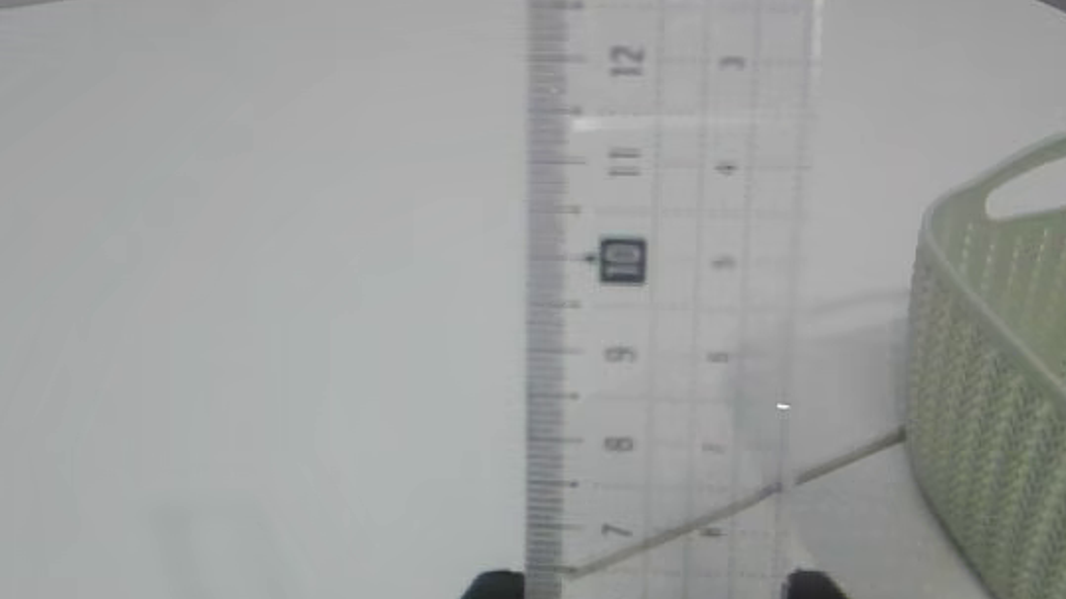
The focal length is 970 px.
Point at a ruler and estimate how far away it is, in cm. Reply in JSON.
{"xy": [669, 52], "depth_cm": 9.8}
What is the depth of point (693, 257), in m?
0.102
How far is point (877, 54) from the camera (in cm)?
59.2
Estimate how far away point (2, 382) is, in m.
0.355
